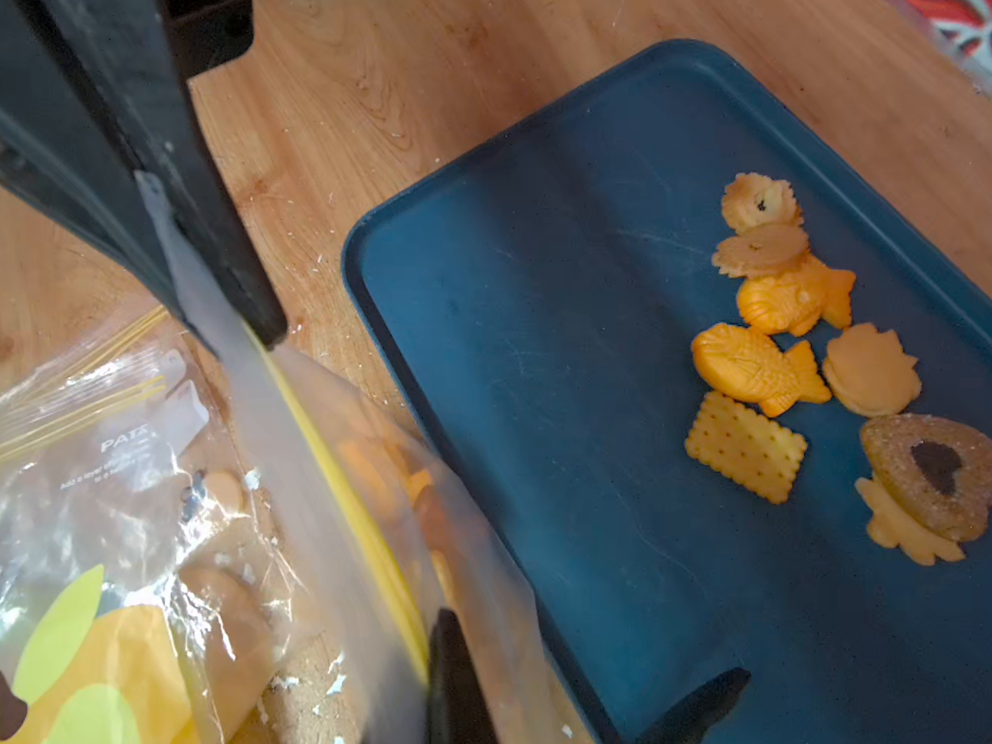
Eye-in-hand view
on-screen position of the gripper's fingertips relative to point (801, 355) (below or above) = below
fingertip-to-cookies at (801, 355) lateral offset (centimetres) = right 18.1
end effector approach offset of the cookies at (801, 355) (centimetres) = 16.3
